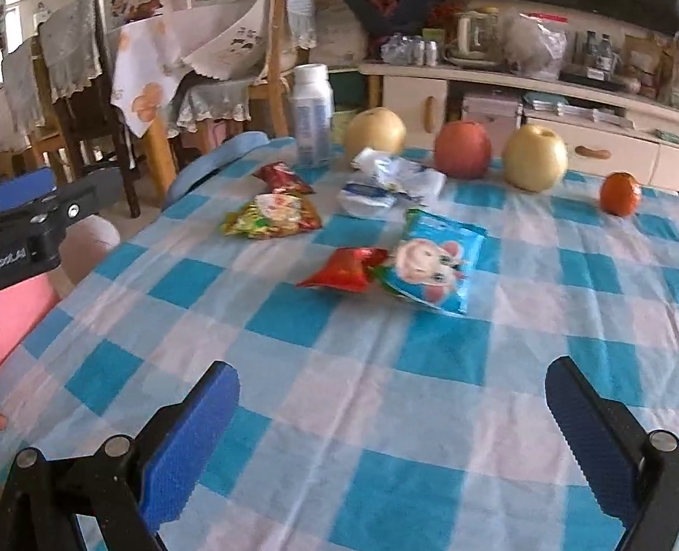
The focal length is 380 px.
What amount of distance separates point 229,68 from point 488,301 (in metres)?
1.400

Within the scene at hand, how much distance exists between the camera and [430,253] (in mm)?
276

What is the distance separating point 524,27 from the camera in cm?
99.0

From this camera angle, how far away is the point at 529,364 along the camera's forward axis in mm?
216

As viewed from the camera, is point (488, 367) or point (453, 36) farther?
point (453, 36)

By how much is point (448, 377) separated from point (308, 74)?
1.240 ft

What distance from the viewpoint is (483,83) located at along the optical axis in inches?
49.46

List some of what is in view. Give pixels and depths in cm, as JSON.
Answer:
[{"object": "checked tabletop", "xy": [454, 466], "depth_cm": 17.3}, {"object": "red wrapper", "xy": [343, 269], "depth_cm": 26.3}]

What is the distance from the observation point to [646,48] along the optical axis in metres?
0.945

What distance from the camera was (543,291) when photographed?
10.45 inches

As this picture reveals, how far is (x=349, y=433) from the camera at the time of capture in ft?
0.643

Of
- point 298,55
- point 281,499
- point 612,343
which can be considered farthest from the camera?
point 298,55

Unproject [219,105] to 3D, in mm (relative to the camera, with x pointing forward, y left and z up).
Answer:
(1382, 507, 674)

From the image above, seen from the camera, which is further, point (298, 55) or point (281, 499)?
point (298, 55)

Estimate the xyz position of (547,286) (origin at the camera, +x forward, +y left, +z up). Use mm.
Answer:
(270, -164, -10)

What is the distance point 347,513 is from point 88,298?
0.979ft

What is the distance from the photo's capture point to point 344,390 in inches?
8.67

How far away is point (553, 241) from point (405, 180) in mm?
160
